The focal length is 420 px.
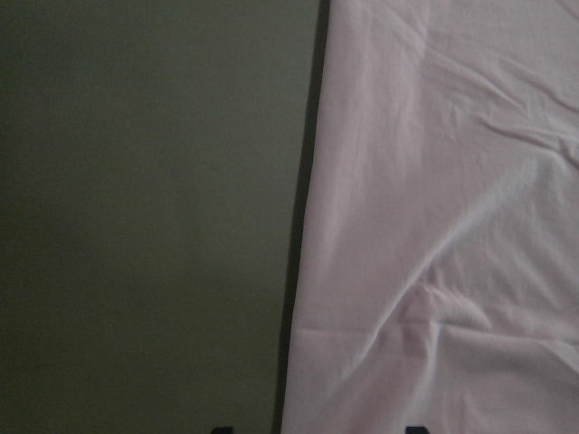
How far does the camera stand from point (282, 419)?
197 millimetres

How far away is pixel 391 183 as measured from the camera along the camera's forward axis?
0.23 meters

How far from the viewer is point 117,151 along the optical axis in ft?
0.64

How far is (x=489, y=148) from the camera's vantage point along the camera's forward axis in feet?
0.81

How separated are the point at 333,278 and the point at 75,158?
5.24 inches

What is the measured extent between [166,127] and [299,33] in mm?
89

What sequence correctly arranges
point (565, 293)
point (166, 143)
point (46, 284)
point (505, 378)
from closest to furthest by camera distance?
point (46, 284) < point (166, 143) < point (505, 378) < point (565, 293)

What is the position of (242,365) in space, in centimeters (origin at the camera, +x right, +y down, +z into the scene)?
(-2.2, 6.8, 19.4)

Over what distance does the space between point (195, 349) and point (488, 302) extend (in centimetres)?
15.7

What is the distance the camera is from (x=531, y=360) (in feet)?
0.76

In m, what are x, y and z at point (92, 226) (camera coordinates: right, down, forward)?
(-0.088, 0.003, 0.187)

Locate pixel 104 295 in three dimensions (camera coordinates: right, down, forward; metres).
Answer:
(-0.081, 0.033, 0.184)

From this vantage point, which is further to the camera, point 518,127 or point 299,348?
point 518,127

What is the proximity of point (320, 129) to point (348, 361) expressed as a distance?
0.12 metres

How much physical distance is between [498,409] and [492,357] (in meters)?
0.03

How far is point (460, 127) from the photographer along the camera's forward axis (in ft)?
0.80

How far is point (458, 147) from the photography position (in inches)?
9.45

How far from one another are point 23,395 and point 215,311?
0.276 ft

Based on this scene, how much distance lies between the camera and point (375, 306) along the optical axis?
0.707 ft

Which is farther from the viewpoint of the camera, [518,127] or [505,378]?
[518,127]

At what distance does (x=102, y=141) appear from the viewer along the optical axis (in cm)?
19.3

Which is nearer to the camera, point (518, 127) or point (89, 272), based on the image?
point (89, 272)

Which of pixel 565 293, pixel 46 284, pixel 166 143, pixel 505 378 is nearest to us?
pixel 46 284
